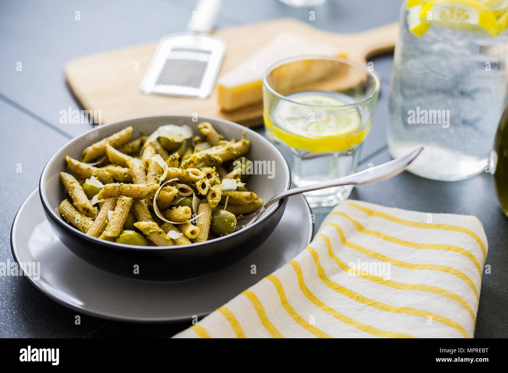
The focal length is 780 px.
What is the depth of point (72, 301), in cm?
49.1
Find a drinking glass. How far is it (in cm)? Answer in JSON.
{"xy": [319, 118], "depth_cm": 60.9}
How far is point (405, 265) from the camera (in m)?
0.522
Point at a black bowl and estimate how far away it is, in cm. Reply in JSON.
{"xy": [167, 255], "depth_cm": 48.4}
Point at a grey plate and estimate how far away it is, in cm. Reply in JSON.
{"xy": [142, 293], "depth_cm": 50.4}
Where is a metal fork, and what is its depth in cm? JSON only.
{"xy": [350, 180], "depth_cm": 54.7}
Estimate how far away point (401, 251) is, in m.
0.536
